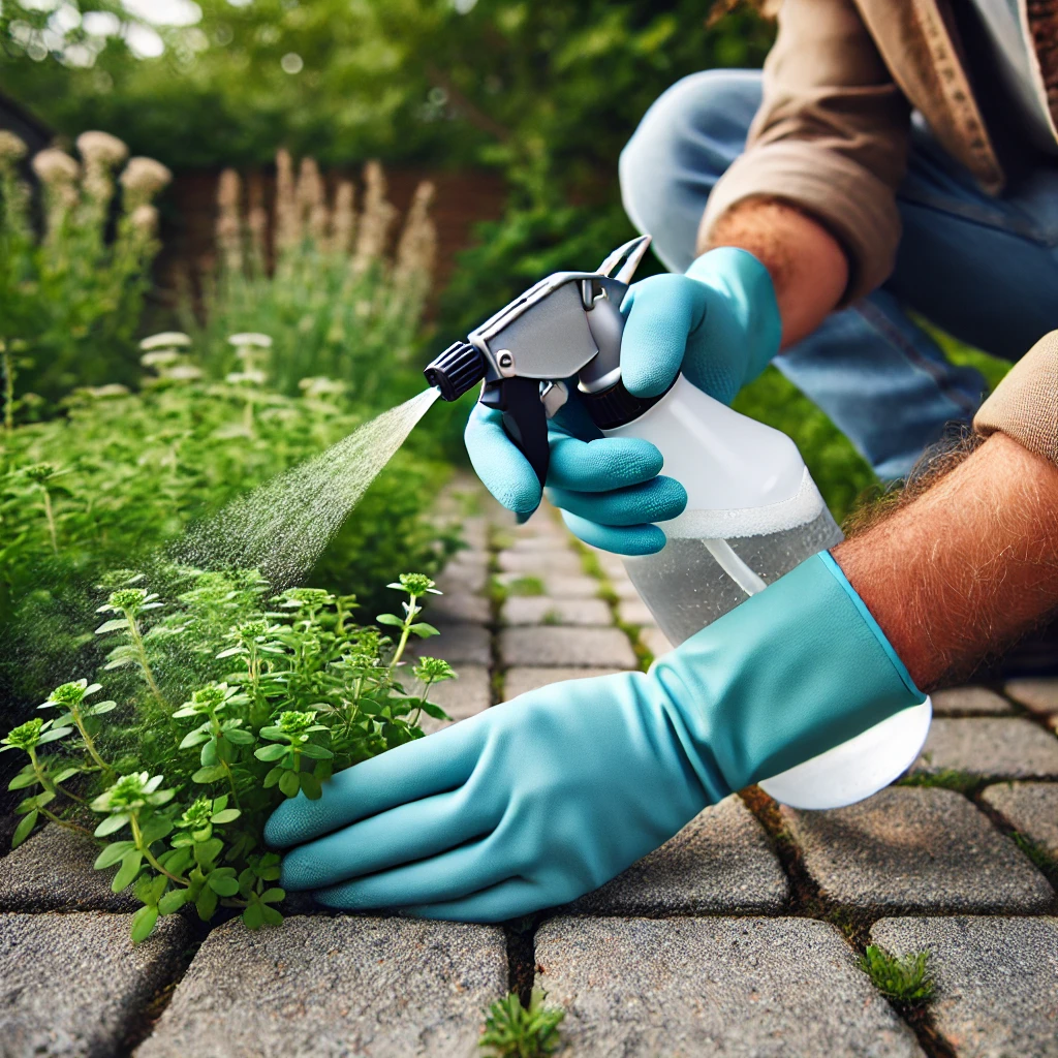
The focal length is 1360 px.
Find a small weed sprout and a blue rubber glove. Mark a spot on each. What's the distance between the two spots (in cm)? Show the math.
Small weed sprout: pixel (899, 974), depth ≈ 56.6 cm
Blue rubber glove: pixel (598, 764), depth ≈ 61.2 cm
Gap across the image ≈ 14.7 cm
Depth gap = 61.2 − 56.6 = 4.6 cm
Straight-line distance = √(gap across the image² + depth gap²) = √(14.7² + 4.6²) = 15.4 cm
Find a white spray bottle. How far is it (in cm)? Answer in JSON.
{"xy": [713, 473], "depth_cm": 64.4}
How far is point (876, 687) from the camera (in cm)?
60.7
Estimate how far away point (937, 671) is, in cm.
61.9
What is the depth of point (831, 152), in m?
0.856
